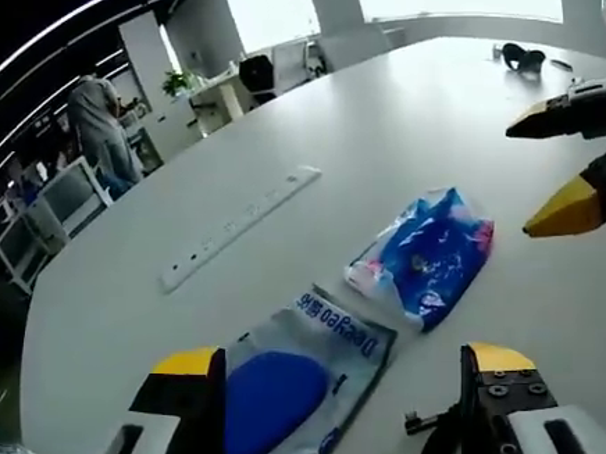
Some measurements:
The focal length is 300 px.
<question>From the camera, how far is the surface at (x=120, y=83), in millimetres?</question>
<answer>Maybe 4228 millimeters.</answer>
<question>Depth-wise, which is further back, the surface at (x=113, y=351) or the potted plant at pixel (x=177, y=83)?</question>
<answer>Farther: the potted plant at pixel (x=177, y=83)</answer>
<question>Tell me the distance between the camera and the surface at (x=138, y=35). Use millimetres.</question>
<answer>Around 3833 millimeters.</answer>
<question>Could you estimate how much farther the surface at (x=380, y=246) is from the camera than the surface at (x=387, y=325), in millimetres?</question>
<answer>The surface at (x=380, y=246) is 71 millimeters farther back.</answer>
